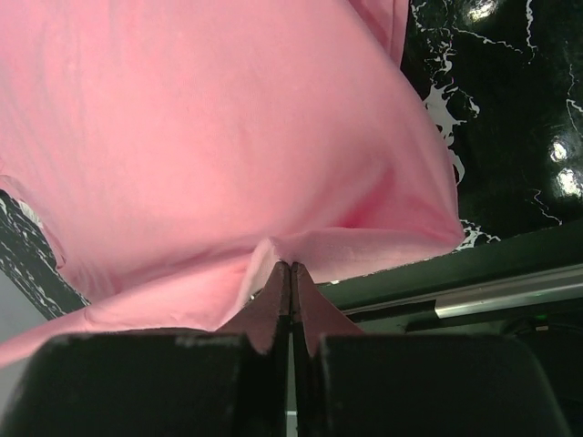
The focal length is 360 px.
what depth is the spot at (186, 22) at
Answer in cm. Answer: 24.8 cm.
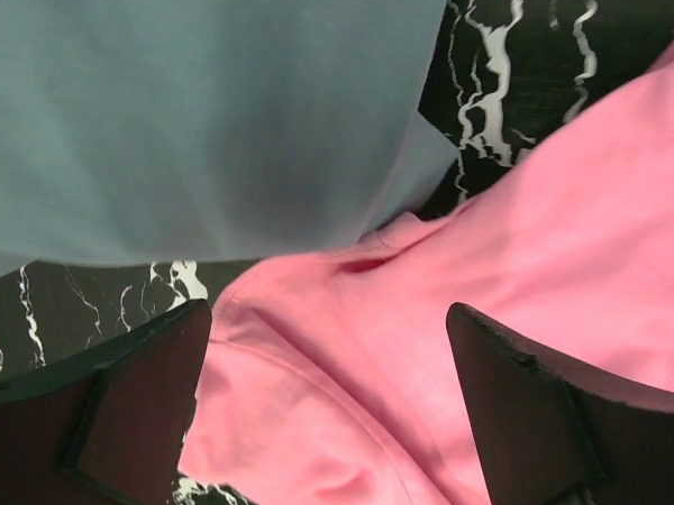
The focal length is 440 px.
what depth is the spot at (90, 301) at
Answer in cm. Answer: 28.3 cm.
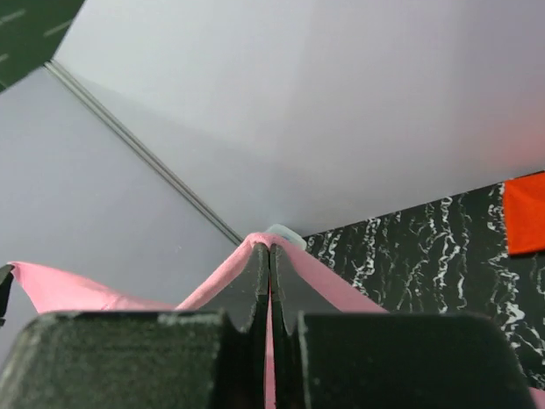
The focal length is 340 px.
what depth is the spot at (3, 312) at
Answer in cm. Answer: 52.5 cm.
